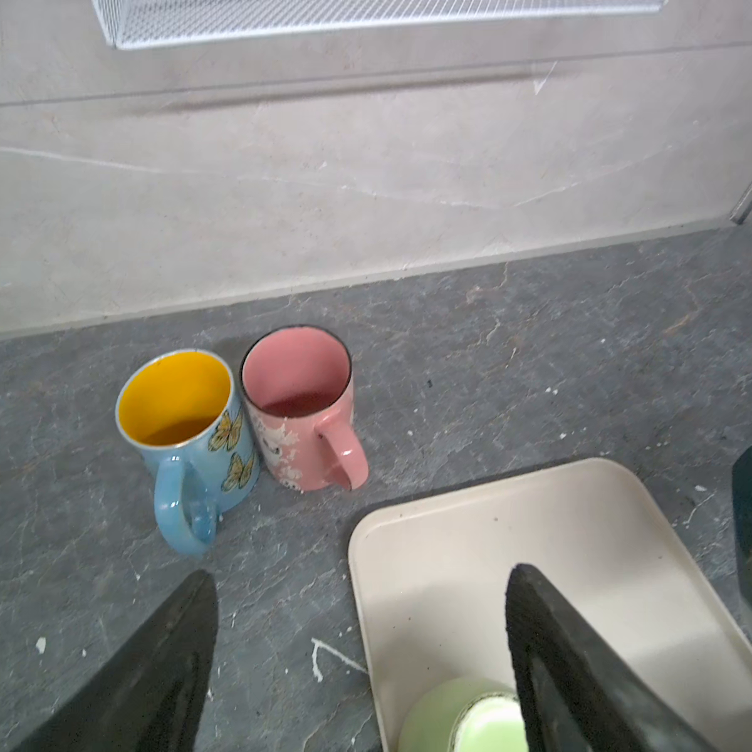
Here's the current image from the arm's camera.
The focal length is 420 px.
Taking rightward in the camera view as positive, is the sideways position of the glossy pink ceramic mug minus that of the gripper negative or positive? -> Negative
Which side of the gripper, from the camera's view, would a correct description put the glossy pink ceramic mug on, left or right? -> Left
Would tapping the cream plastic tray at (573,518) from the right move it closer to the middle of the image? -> Yes
